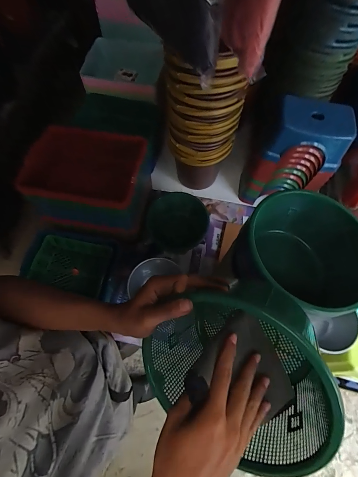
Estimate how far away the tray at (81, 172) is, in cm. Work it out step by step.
Edge pixels: (24, 159), (137, 174)
Actual span: about 38.2 cm
Span in the image = sqrt((137 - 24)^2 + (174 - 159)^2) = 114 px
Focal length: about 260 px
Depth = focal length * actual span / span in the image = 260 * 38.2 / 114 = 87.1 cm
